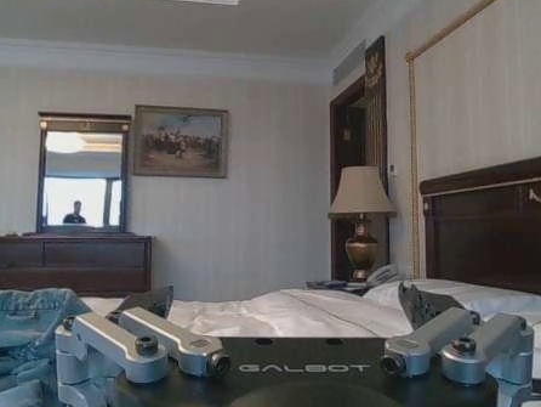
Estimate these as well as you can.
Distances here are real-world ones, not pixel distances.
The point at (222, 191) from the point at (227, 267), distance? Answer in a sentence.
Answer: The distance of the point at (222, 191) from the point at (227, 267) is about 66.8 centimeters.
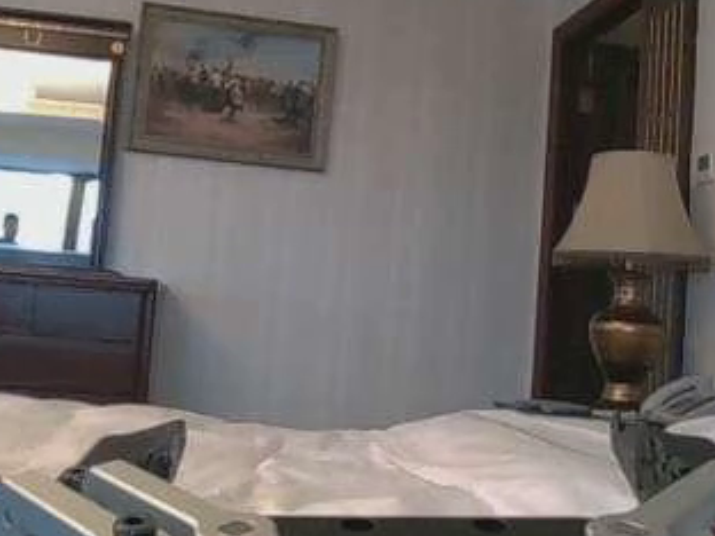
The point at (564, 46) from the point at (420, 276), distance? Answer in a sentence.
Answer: The distance of the point at (564, 46) from the point at (420, 276) is about 115.7 centimeters.
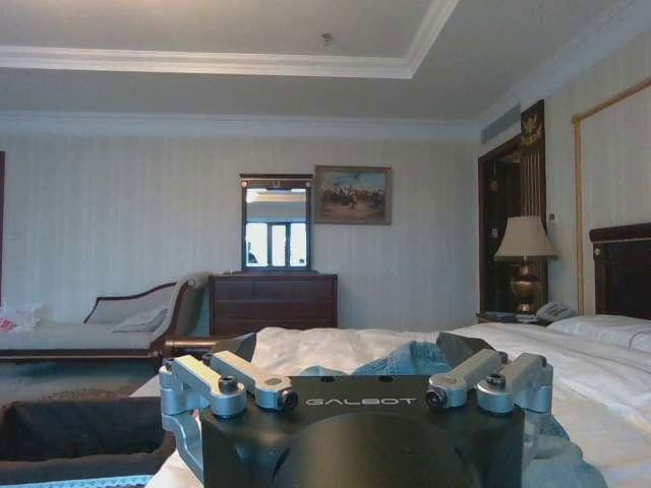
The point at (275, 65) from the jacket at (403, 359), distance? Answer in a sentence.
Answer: The distance of the point at (275, 65) from the jacket at (403, 359) is about 300.4 centimeters.
